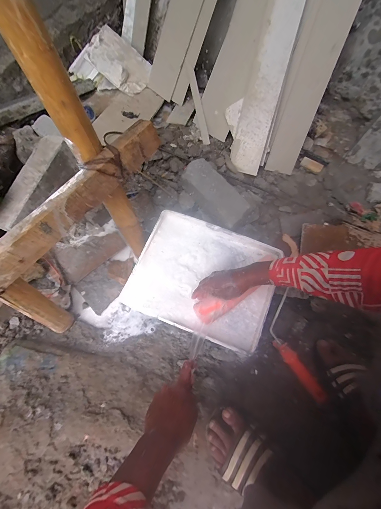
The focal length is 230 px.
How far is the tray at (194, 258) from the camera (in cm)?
60.5
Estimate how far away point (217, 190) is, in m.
0.66
